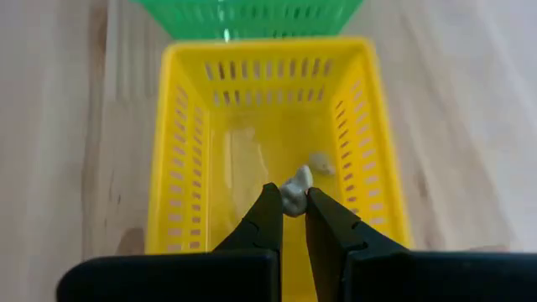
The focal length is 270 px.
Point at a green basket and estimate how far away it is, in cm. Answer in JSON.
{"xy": [195, 19], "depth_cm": 17.2}
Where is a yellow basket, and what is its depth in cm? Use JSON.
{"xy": [271, 101], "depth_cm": 18.6}
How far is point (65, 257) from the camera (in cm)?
16.6
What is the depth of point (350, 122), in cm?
16.8
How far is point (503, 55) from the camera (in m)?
0.21
